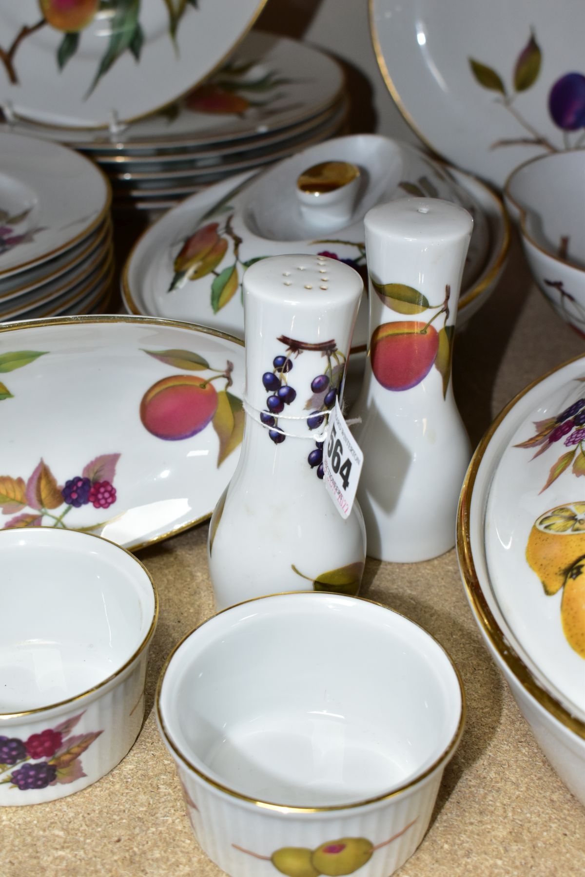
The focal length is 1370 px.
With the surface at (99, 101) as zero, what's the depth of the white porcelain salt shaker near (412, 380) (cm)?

-15.1 cm.

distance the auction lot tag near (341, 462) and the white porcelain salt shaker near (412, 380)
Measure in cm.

5.5 cm.

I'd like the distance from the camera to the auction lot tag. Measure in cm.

42.5 cm.

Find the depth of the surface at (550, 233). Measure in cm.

59.1 cm.

